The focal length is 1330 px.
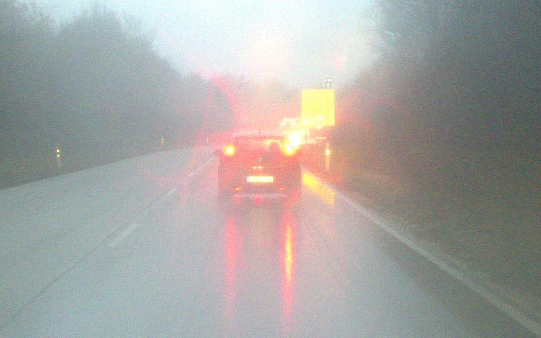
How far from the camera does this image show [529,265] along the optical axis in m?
14.4

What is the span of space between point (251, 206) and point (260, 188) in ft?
1.25

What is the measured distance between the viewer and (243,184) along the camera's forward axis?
25.2 meters

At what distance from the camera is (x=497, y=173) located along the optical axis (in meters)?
38.2

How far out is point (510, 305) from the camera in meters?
11.4

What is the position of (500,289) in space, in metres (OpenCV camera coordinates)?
(2.18, 1.13, 12.58)

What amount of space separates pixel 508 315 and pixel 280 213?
557 inches

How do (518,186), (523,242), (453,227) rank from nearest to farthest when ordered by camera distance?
(523,242)
(453,227)
(518,186)

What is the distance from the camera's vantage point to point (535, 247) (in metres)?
16.1

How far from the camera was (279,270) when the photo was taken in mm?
25356

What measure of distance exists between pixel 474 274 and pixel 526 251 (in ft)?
6.42

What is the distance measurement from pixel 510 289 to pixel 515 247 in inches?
123

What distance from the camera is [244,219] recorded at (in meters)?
25.2

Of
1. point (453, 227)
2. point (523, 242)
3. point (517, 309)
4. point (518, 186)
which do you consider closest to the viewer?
point (517, 309)

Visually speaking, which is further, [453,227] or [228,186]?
[228,186]

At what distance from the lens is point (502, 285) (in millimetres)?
12949

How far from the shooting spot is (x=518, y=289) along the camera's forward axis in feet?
41.2

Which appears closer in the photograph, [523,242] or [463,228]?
[523,242]

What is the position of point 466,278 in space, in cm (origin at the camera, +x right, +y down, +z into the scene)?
(202, 112, 1377)

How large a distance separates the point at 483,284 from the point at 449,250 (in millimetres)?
3936

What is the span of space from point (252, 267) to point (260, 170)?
1.83 m

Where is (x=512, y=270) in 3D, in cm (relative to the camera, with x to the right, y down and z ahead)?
(254, 105, 1394)
